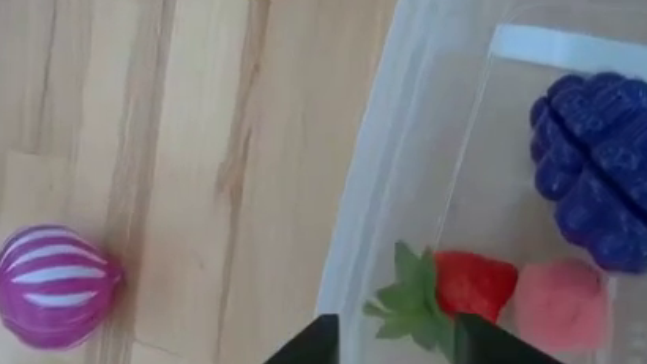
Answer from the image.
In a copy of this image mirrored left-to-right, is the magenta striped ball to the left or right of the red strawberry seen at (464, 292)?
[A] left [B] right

B

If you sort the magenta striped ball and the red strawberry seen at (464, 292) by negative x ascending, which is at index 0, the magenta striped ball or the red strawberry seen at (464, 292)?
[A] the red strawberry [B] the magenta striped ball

A

